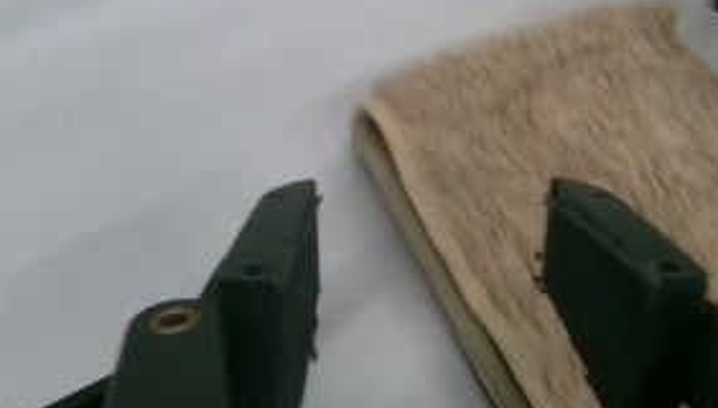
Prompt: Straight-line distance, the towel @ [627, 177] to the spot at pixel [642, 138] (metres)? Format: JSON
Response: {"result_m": 0.017}

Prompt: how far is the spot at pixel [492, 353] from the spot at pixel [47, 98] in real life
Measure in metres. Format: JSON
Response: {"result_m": 0.134}

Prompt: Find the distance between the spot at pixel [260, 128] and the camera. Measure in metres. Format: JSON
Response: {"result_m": 0.157}

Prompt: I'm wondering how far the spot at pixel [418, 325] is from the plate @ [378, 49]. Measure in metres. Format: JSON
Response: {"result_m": null}

